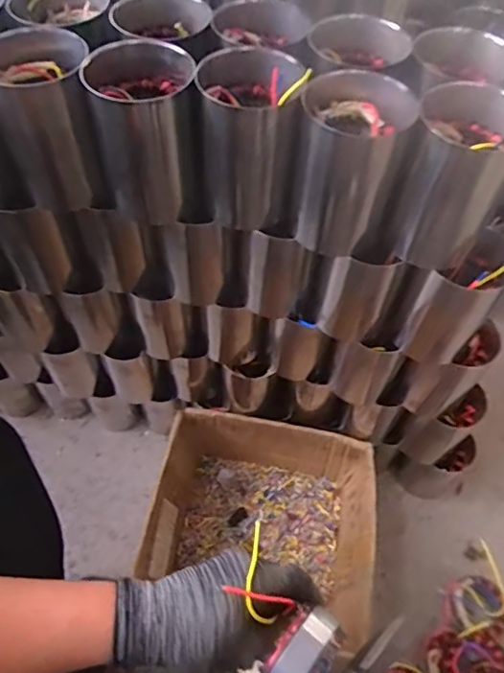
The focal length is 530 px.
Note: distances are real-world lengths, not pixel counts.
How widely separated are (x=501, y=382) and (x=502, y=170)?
680 mm

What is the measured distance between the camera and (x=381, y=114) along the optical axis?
45.4 cm

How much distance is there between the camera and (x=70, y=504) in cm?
87.2

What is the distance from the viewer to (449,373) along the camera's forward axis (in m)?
0.65

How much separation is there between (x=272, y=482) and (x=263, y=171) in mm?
561

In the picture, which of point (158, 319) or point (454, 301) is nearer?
point (454, 301)

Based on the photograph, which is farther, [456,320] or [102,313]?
[102,313]

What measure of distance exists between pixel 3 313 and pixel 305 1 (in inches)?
23.07

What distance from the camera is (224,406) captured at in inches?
33.73

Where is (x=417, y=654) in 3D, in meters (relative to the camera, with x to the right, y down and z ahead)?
(0.244, 0.469, 0.785)

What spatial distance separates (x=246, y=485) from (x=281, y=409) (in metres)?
0.16

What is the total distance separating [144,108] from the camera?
427mm

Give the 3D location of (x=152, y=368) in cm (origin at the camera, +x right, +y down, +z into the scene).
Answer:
(-15.0, 4.8, 80.3)

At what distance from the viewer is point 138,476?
0.90m

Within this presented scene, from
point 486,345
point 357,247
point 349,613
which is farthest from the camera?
point 349,613

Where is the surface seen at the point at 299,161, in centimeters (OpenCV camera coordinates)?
(4.1, -15.2, 46.3)

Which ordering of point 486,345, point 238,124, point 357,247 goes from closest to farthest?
point 238,124 → point 357,247 → point 486,345

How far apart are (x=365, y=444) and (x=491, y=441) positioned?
32.2 centimetres

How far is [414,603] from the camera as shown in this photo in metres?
0.81

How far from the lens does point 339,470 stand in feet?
2.76

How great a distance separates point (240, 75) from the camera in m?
0.48

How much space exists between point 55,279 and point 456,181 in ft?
1.52
